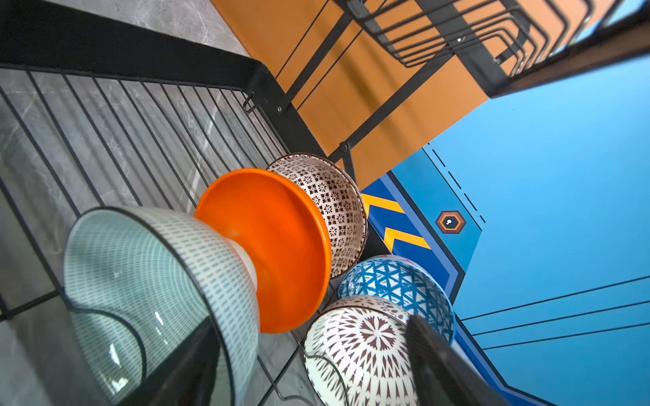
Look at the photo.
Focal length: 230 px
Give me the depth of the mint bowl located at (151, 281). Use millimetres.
Around 129 mm
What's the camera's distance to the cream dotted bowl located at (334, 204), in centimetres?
Around 20.9 cm
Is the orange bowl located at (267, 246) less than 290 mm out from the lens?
Yep
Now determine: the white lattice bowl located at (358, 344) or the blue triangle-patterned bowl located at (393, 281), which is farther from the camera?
The blue triangle-patterned bowl
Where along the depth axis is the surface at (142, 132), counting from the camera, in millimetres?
Around 216 mm
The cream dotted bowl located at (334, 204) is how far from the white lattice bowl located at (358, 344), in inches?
Around 5.3 in
